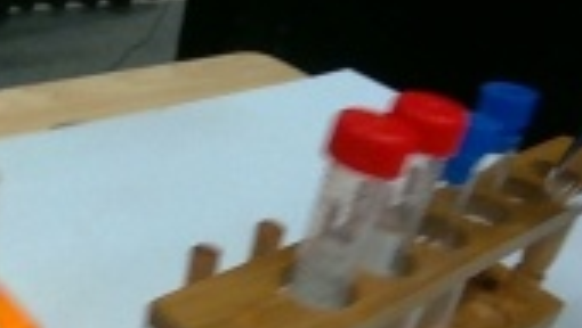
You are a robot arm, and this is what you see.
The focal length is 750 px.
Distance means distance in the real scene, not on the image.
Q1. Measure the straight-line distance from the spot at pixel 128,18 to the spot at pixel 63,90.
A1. Approx. 81.9 inches.

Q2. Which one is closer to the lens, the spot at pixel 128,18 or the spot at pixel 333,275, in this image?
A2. The spot at pixel 333,275.

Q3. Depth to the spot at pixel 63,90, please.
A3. Approx. 21.0 inches.

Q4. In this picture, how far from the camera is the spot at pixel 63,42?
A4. Approx. 87.5 inches.

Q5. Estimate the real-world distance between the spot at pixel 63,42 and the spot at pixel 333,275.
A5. Approx. 85.6 inches.

